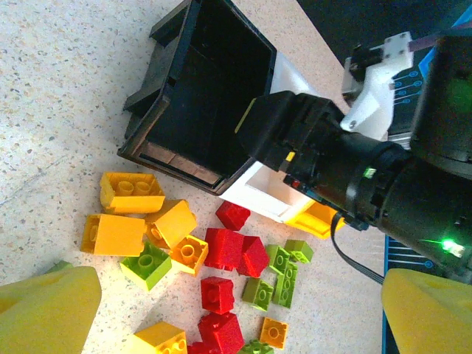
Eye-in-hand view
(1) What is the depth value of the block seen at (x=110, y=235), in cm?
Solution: ~22.7 centimeters.
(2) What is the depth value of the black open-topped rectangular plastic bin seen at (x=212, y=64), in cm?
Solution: ~36.4 centimeters.
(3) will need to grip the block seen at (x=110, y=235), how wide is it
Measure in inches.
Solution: ~1.2 inches.
